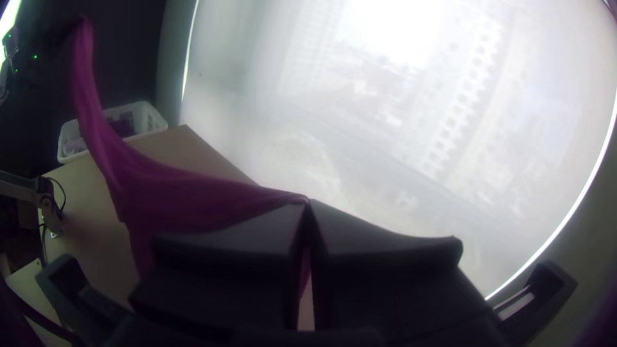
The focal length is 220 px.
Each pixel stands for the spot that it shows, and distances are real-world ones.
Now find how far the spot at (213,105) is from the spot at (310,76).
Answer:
0.572 m
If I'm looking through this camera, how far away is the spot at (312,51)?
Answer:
0.703 m
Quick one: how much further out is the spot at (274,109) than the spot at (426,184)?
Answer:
0.227 m
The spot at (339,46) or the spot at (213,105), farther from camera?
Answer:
the spot at (213,105)
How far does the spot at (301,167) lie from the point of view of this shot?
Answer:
0.864 m
